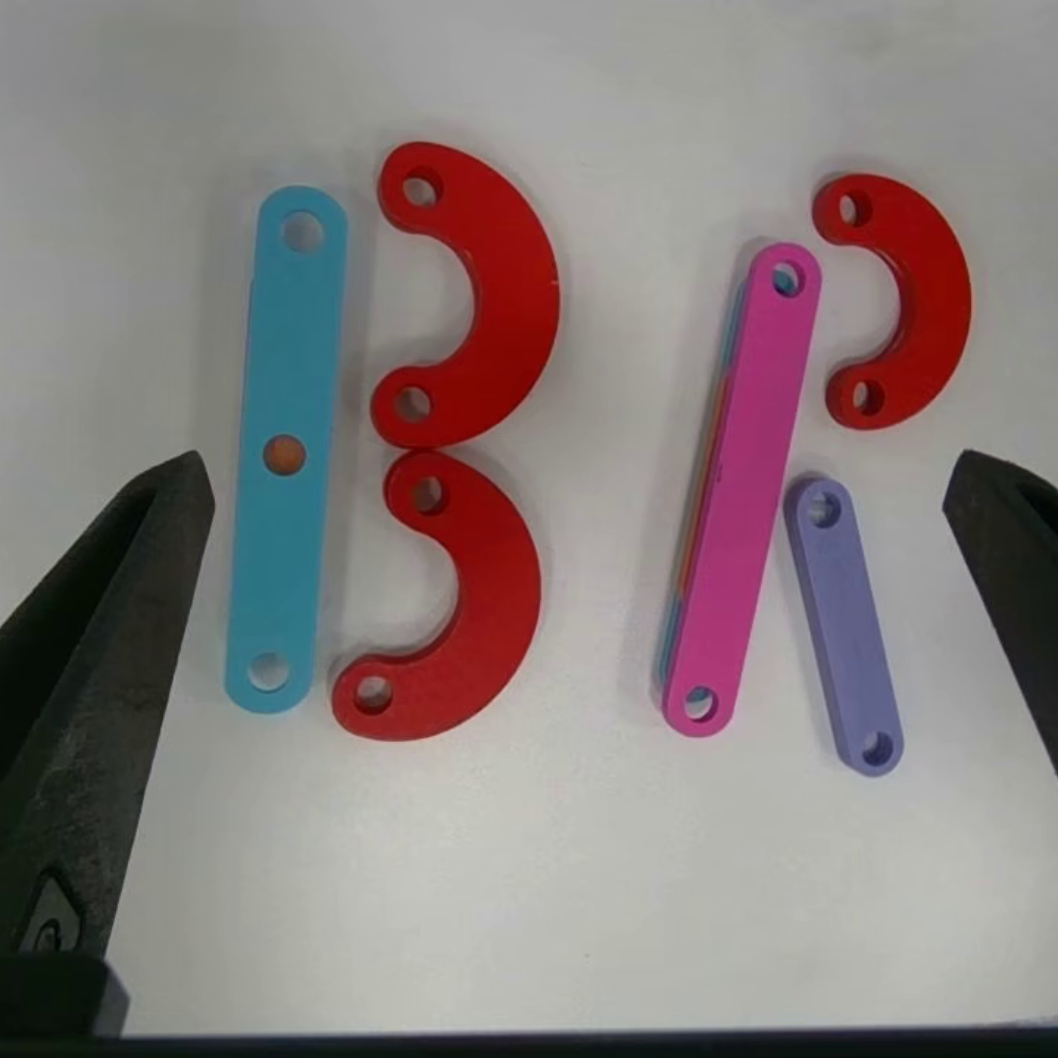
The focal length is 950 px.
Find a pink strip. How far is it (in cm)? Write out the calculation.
Location: (780, 314)
Opposite edges: (707, 482), (781, 497)
Apparent span = sqrt((781 - 707)^2 + (497 - 482)^2) = 76 px
Actual span: about 2.1 cm
Distance = focal length * actual span / apparent span = 950 * 2.1 / 76 = 26.2 cm
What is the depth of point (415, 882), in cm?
24.4
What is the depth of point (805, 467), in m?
0.26
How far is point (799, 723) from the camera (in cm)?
26.9
